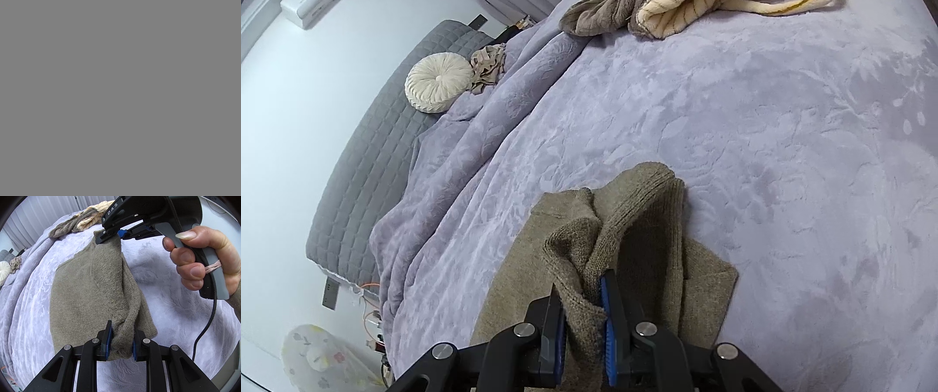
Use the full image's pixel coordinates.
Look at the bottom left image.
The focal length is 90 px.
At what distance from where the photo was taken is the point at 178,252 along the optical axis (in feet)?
0.252

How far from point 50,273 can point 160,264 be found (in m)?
0.378

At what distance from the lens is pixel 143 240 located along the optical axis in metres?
0.268

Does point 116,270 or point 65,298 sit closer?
point 116,270

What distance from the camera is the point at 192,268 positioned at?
0.236 feet

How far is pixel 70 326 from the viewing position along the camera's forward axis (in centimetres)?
14.9

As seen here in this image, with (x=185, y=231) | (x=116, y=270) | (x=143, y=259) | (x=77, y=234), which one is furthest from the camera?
(x=77, y=234)

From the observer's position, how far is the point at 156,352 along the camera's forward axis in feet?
0.196

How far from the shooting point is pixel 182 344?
0.128 m

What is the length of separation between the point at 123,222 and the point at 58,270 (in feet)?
0.852

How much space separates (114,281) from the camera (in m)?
0.123

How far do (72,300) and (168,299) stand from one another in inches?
7.67

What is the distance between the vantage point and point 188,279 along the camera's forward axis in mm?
83

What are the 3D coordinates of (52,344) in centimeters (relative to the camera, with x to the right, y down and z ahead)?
(-18.0, 13.0, 16.8)

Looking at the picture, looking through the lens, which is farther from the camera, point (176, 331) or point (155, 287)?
point (155, 287)

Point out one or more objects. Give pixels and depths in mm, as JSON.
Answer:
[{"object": "knit garment", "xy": [84, 292], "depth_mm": 166}]

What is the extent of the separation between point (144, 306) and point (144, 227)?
142mm

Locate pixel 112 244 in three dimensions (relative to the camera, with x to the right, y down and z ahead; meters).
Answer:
(-0.014, -0.083, 0.140)
